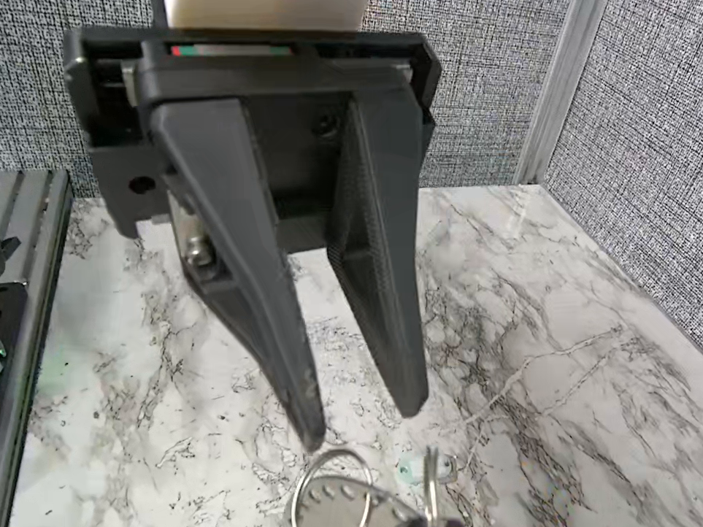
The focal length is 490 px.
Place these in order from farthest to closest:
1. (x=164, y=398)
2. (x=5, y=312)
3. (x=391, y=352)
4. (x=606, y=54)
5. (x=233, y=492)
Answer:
(x=606, y=54) > (x=5, y=312) > (x=164, y=398) > (x=233, y=492) > (x=391, y=352)

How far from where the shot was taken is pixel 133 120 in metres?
0.143

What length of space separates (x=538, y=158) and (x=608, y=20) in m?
0.242

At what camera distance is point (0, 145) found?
0.684 metres

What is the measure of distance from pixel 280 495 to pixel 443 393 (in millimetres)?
177

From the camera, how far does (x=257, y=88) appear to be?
13.0 centimetres

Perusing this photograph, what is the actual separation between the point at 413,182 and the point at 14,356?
464 mm

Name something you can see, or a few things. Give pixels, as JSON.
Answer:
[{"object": "small ring", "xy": [333, 453]}, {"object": "pale key", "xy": [413, 470]}]

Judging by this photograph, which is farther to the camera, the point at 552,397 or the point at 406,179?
the point at 552,397

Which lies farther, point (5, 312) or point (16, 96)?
point (16, 96)

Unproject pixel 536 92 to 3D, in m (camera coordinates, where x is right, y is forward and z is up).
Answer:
(0.329, 0.820, 0.283)

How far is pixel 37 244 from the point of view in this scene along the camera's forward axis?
0.596 meters

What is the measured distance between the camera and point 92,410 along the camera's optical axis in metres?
0.451

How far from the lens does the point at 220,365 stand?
494 mm

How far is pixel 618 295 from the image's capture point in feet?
2.066

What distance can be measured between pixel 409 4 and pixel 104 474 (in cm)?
62.6

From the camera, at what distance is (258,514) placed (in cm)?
39.0

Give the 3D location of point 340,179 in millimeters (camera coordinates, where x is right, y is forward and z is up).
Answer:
(-2, 157, 24)
